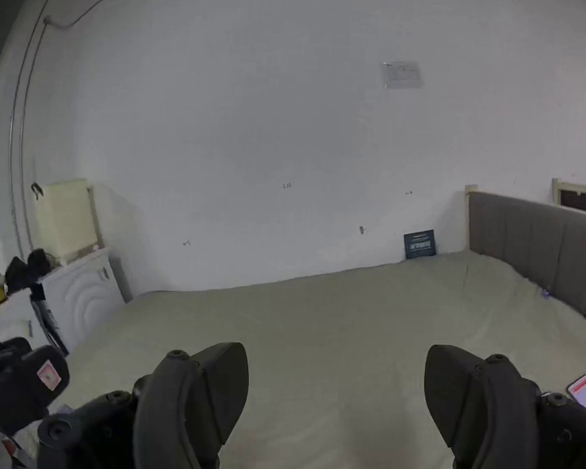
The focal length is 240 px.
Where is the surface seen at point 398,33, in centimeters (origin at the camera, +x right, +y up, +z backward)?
(50.8, 109.9, -91.7)

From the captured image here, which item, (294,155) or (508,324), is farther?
(294,155)

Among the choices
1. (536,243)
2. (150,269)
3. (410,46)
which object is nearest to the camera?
(536,243)

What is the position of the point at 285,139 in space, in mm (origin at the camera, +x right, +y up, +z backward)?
(-48, 466, -1140)

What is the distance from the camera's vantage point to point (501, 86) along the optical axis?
871 mm

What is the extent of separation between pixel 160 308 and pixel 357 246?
3.564 feet

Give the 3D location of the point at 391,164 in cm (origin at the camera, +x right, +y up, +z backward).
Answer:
(47.9, 35.3, -109.7)

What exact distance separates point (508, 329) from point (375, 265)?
2.639ft

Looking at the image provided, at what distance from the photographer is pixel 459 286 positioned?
72.2cm

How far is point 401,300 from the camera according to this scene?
2.525ft

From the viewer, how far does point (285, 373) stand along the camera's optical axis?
563 mm

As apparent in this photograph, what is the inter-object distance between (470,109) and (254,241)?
139.4 cm

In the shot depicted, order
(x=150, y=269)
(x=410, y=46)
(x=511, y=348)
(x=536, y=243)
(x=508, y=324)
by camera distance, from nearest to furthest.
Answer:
(x=511, y=348)
(x=508, y=324)
(x=536, y=243)
(x=410, y=46)
(x=150, y=269)

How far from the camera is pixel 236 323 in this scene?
88.2cm

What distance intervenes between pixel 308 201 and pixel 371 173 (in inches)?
13.61

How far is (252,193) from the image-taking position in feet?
4.00

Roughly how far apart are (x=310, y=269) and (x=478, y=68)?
5.053ft

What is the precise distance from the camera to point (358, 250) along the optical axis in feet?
3.98

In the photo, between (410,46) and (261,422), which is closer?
(261,422)

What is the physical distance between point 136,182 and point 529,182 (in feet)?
8.05

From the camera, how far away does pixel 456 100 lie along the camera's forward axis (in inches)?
37.72

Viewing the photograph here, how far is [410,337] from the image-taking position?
56.9 cm

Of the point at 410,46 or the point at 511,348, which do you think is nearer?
the point at 511,348
